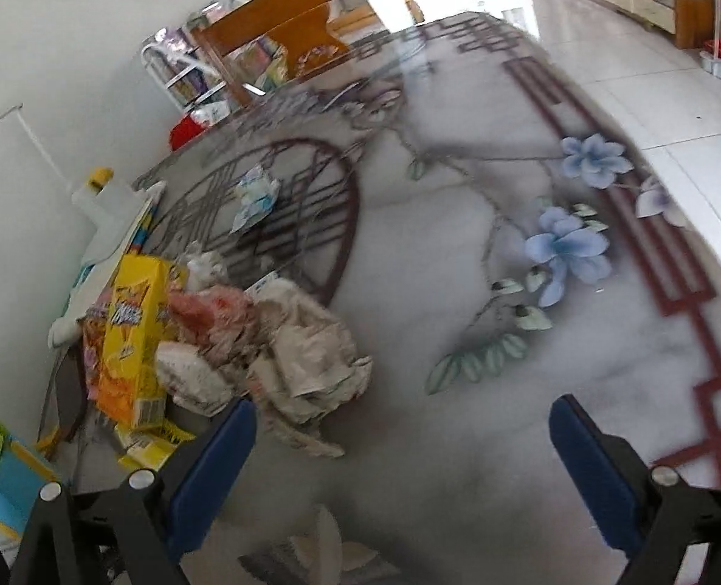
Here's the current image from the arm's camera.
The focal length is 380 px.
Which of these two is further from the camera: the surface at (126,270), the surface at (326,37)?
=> the surface at (326,37)
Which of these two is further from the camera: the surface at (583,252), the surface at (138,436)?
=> the surface at (138,436)
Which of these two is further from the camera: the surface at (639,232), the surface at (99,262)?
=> the surface at (99,262)
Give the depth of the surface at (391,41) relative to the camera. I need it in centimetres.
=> 53.8 centimeters
